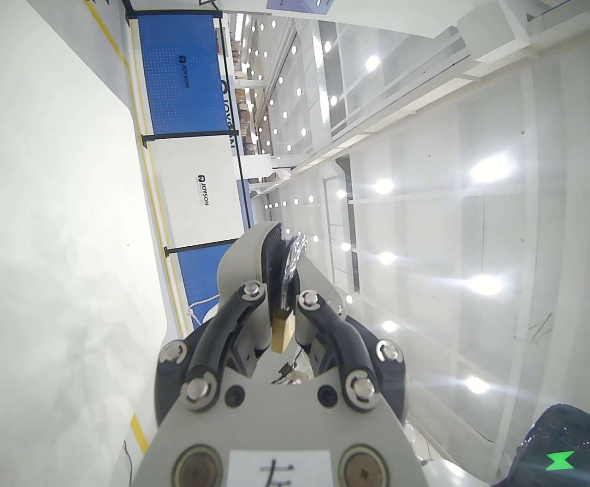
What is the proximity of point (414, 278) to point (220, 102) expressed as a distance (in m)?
5.04

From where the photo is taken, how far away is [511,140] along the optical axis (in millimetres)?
2845

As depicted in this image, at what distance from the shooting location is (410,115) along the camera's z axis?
423.1 centimetres

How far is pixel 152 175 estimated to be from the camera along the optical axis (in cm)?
281.4

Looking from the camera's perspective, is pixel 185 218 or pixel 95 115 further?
pixel 185 218

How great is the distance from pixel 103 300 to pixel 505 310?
16.154ft

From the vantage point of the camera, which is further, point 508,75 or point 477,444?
point 477,444

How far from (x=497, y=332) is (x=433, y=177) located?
290.5cm

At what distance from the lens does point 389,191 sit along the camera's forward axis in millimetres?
5112

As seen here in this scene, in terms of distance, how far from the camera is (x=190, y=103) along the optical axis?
2.79 meters

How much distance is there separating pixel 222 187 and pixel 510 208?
417.7 cm

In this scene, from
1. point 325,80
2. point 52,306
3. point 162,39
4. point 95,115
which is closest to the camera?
point 52,306

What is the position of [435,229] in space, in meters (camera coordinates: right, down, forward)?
(2.894, -0.286, 4.215)

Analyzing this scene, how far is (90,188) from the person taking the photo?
1.086 feet

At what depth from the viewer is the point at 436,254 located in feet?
14.09

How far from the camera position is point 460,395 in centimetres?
430.3

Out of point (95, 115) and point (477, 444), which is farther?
point (477, 444)

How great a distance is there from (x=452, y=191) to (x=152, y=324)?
15.563 feet

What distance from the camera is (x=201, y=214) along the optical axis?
3026 millimetres

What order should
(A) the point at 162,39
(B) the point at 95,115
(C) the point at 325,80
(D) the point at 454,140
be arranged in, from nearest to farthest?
(B) the point at 95,115 < (A) the point at 162,39 < (D) the point at 454,140 < (C) the point at 325,80

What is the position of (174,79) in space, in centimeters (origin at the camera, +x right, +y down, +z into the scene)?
(-143.3, -210.1, 269.2)

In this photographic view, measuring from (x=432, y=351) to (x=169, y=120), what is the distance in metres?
6.54

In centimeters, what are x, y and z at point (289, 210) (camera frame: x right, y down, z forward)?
(11.0, -159.2, 1047.9)
